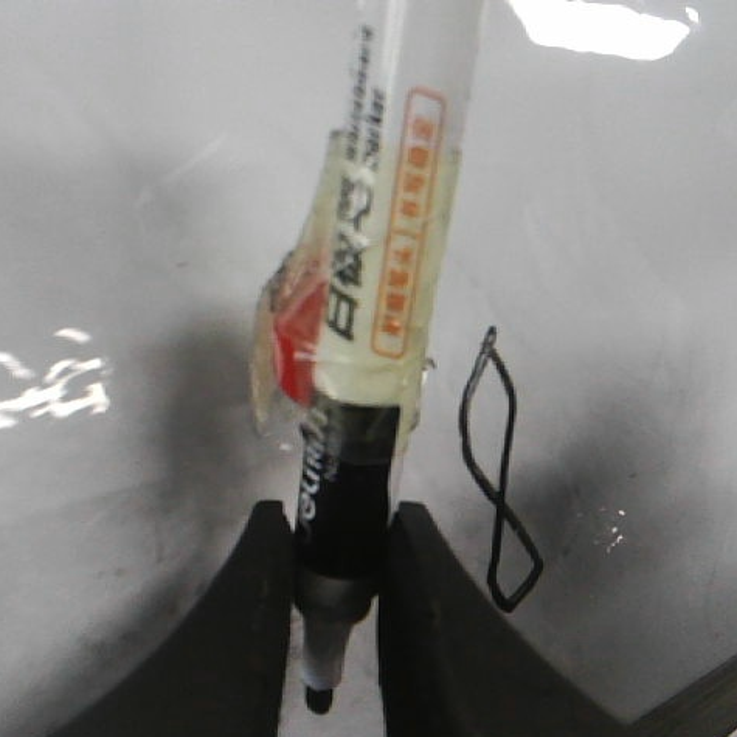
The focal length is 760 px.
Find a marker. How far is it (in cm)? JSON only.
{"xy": [365, 311], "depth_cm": 9.5}
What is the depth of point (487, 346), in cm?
17.9
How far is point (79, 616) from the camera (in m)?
0.117
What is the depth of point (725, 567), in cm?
25.2
